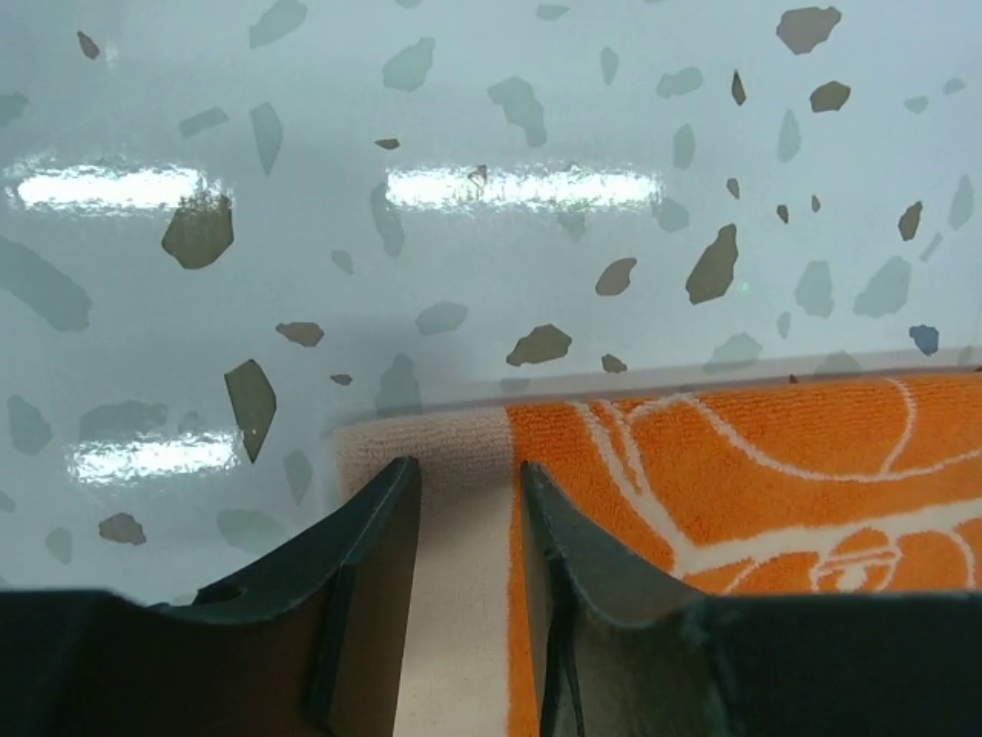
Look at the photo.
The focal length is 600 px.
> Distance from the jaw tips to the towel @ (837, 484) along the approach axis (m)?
0.021
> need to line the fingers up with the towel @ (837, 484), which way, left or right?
right
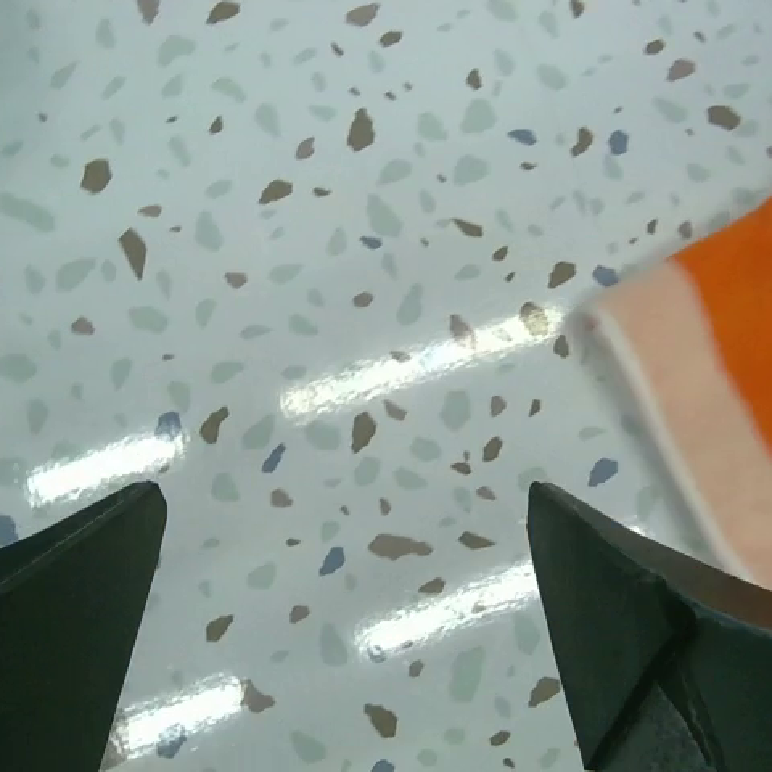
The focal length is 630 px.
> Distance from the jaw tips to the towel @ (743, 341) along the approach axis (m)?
0.153
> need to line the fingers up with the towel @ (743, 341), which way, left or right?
right
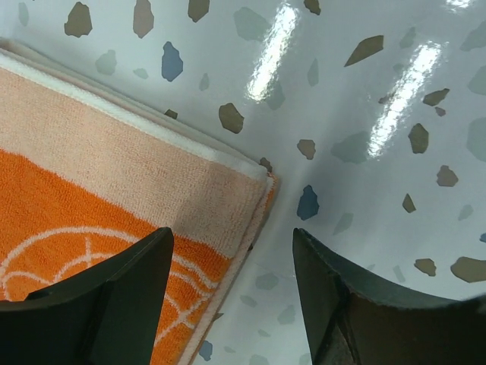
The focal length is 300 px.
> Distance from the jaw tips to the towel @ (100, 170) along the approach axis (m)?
0.029
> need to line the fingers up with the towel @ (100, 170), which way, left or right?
left
